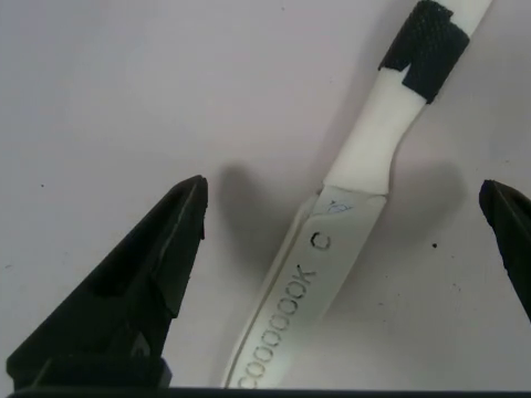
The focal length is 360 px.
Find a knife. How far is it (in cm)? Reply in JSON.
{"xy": [339, 213], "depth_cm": 15.7}
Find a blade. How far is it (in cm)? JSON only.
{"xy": [326, 238], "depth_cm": 15.6}
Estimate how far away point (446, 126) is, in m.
0.16
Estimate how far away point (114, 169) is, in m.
0.16
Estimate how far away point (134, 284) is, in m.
0.08
